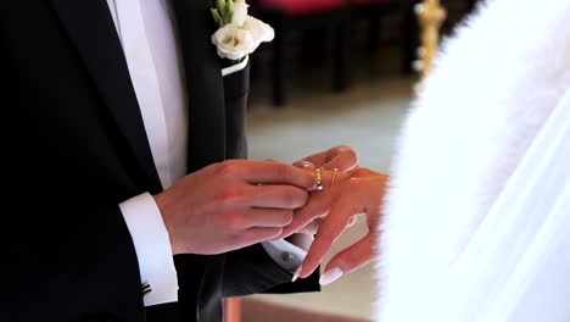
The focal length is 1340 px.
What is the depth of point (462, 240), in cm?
86.3
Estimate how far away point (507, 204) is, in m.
0.84
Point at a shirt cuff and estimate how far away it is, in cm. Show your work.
Position in the image: (151, 249)
Edge pixels: (138, 195), (166, 301)
Size in pixels = sqrt((166 - 138)^2 + (301 - 195)^2) = 110 px
Real size ≈ 10.0 cm
Distance = focal length * real size / size in pixels = 1340 * 10.0 / 110 = 121.8 cm
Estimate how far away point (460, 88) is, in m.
0.89
